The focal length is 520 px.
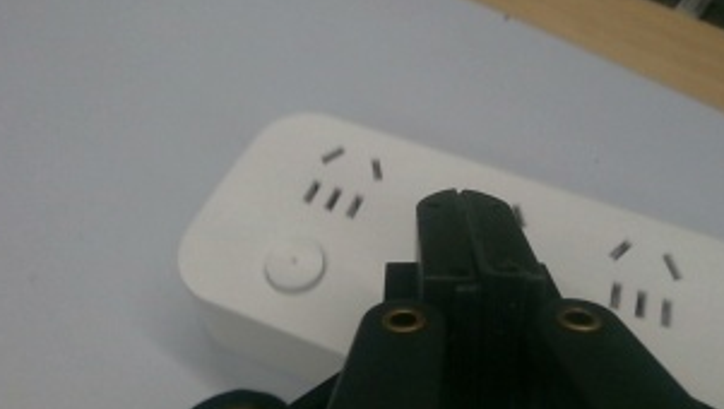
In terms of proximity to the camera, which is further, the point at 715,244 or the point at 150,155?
the point at 150,155

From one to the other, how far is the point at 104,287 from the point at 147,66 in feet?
0.34

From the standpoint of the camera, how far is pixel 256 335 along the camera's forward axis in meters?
0.13

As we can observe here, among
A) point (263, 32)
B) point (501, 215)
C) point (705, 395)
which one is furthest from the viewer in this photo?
point (263, 32)

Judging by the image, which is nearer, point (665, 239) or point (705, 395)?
point (705, 395)

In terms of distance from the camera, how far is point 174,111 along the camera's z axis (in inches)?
8.17

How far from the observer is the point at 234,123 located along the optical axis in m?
0.20

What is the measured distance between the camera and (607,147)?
19.8 centimetres

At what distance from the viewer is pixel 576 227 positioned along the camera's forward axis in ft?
0.46

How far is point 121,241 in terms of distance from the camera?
6.80 inches

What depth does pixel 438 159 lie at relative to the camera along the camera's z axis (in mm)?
152

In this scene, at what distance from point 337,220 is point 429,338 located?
0.08m

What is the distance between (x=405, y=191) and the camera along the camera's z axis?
145 mm

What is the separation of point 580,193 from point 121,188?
16.2cm

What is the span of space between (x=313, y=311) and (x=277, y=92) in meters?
0.12

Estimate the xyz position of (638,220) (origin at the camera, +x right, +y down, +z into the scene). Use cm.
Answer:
(7.7, 0.4, 14.0)

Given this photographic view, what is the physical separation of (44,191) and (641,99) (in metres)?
0.23

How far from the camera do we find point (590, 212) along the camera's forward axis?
14.2cm

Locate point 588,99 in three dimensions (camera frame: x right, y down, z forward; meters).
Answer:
(0.095, -0.044, 0.213)

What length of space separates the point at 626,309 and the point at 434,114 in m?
0.11

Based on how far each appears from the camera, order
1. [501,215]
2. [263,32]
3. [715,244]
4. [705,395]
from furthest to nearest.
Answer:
[263,32] → [715,244] → [705,395] → [501,215]

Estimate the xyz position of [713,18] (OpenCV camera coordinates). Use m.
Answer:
(1.004, -0.534, 1.411)

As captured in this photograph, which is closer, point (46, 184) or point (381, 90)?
point (46, 184)
